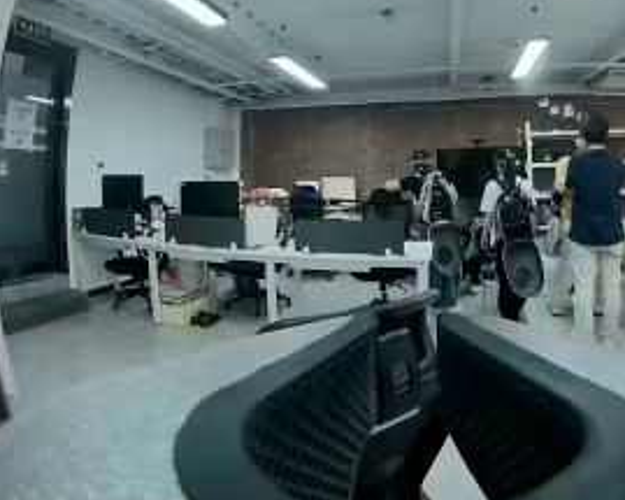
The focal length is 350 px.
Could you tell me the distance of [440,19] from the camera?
8.839ft

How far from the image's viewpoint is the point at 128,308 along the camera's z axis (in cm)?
373.7

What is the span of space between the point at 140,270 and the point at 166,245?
2.534 ft

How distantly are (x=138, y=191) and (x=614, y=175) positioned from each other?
3997mm

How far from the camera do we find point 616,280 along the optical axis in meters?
1.929

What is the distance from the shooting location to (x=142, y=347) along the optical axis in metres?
2.942

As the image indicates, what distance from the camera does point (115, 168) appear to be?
159.35 inches

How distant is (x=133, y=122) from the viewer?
4147 millimetres

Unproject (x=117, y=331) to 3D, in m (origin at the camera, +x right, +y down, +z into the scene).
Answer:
(-1.725, 0.771, 3.182)

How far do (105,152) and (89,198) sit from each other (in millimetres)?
555

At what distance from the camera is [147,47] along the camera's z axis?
11.858ft

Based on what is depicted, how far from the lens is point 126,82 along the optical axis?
3923mm

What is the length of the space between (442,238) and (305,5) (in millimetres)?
2470

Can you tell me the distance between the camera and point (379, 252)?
248.3 centimetres

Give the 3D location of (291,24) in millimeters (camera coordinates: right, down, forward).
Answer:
(-314, -2231, 3115)

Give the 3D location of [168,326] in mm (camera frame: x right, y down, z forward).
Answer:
(-1315, 727, 3363)

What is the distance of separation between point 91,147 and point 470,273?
14.269 ft
